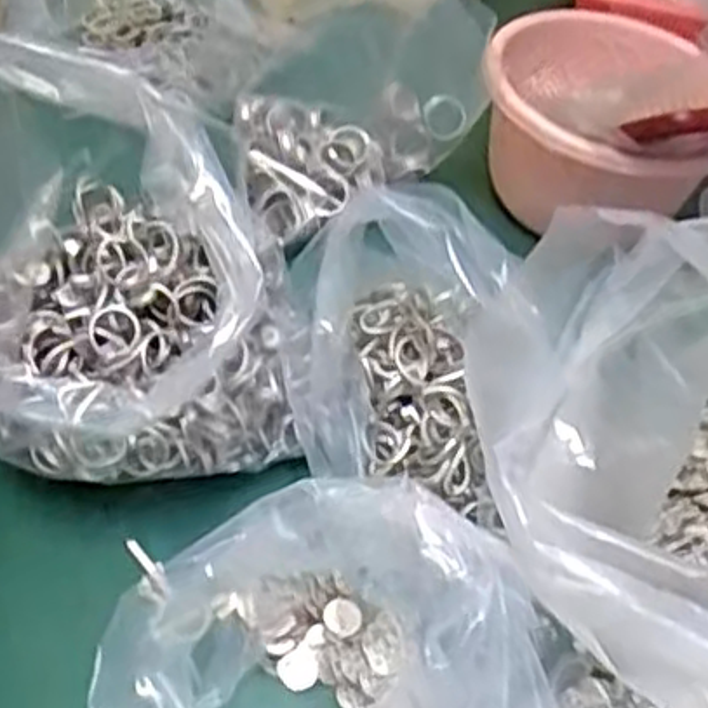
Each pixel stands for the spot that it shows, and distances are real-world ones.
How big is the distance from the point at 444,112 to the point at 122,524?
304mm

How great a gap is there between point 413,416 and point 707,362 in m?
0.141

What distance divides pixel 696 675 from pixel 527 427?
0.102 m

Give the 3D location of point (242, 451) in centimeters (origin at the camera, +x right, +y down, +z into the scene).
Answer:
(-4.8, 4.2, 45.5)

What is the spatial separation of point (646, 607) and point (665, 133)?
0.255 metres

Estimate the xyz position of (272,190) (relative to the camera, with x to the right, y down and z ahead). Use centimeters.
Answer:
(-4.4, -8.9, 57.4)

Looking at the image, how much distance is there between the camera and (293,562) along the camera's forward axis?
0.429 metres

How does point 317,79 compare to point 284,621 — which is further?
point 317,79

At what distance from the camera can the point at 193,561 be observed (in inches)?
13.57

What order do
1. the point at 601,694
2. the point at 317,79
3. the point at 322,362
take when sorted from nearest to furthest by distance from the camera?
the point at 601,694 < the point at 322,362 < the point at 317,79

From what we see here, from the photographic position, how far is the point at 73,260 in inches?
17.67

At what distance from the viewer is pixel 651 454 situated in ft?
1.273

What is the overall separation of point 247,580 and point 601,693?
0.467ft

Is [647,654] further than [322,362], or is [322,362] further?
[322,362]

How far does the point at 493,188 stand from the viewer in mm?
650

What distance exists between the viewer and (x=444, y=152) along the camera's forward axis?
0.617m

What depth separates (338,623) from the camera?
1.375 feet

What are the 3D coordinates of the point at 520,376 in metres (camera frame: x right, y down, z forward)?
(0.062, 0.008, 0.398)

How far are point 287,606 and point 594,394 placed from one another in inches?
5.75

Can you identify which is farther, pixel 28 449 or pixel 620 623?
pixel 28 449

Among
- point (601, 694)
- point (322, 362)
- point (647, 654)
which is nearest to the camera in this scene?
point (647, 654)

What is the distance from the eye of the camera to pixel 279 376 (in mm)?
466

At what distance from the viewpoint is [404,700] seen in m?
0.405
